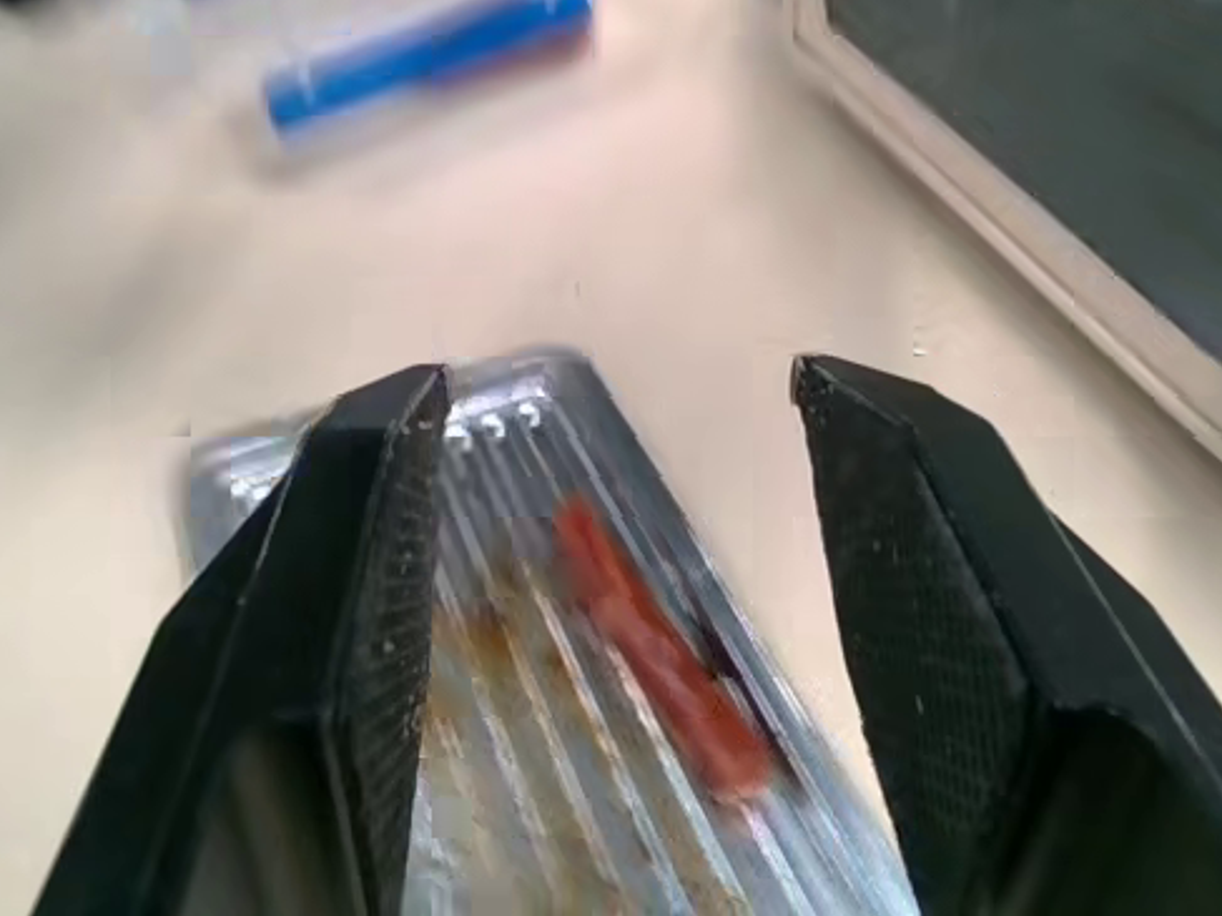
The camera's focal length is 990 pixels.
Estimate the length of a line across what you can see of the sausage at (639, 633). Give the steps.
True size: about 9.1 cm
Edge pixels: (556, 521), (756, 791)
Size in the image = sqrt((756 - 556)^2 + (791 - 521)^2) = 336 px
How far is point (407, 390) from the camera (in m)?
0.088
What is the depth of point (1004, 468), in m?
0.071
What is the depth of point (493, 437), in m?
0.315
